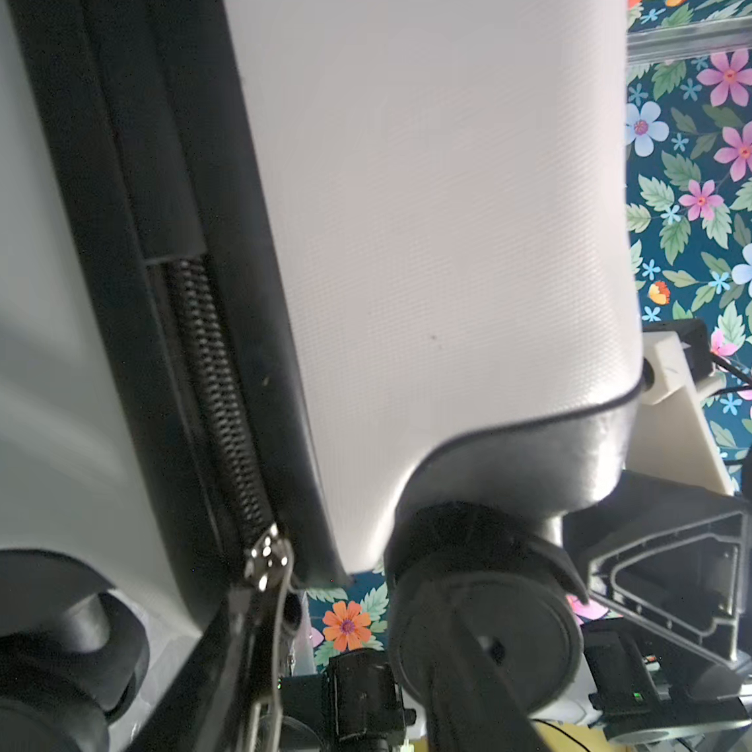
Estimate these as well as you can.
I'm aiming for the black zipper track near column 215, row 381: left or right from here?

Left.

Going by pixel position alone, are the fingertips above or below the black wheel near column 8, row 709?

Above.

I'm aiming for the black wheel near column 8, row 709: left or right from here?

Left.

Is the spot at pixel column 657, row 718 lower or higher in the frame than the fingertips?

Lower.

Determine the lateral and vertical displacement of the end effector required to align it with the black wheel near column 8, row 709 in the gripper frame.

Left by 9.4 cm, down by 5.0 cm.

